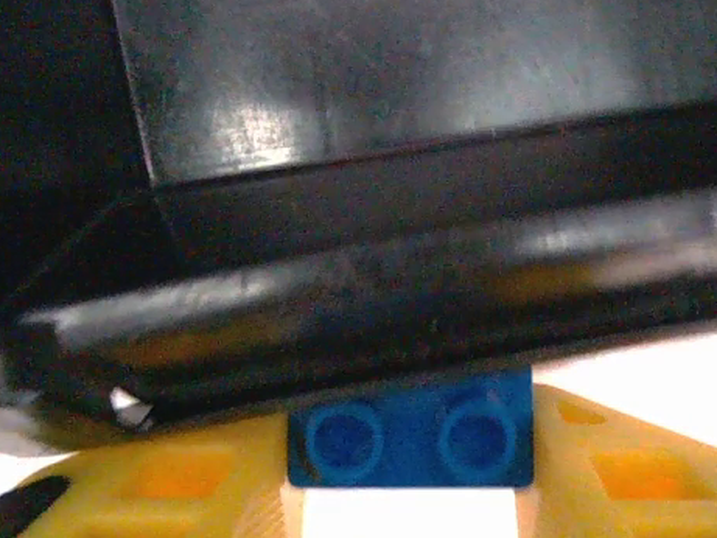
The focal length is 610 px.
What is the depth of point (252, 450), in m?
0.070
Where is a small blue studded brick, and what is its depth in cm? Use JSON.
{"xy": [416, 428], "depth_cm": 7.6}
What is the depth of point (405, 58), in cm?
9.6
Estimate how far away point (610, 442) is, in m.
0.073
